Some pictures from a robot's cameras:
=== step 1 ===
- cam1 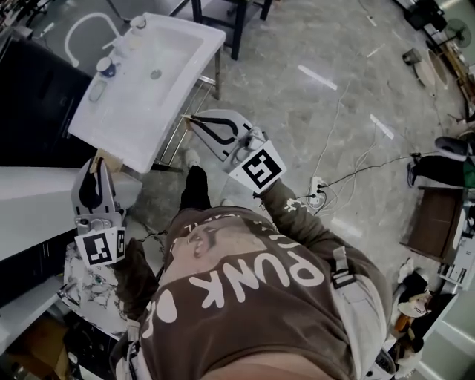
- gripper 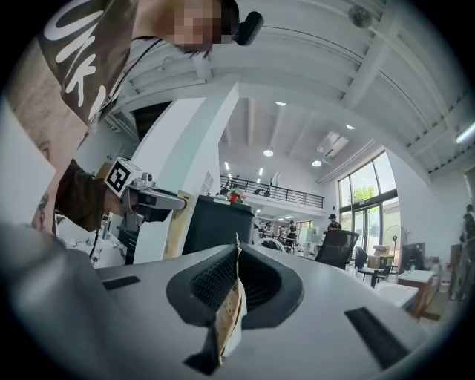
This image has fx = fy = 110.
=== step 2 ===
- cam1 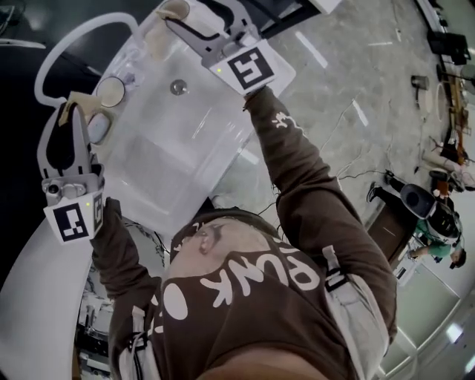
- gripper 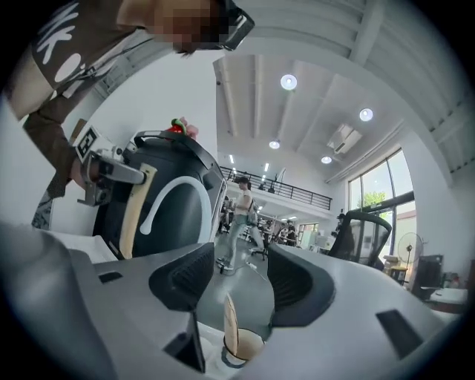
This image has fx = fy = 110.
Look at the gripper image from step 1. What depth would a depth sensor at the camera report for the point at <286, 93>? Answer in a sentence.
I'd estimate 101 cm.
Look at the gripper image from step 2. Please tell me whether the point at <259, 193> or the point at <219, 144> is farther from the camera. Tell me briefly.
The point at <219, 144>.
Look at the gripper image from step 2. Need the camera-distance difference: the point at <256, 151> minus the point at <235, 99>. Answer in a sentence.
It's 169 cm deeper.
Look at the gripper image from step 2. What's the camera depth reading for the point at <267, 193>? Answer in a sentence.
That's 590 cm.
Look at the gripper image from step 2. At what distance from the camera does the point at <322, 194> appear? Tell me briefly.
Depth: 538 cm.
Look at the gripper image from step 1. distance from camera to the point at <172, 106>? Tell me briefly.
Roughly 125 cm.
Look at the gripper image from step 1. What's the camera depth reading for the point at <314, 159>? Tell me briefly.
583 cm.
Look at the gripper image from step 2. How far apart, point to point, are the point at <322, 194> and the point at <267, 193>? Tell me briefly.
Around 314 cm, point to point.
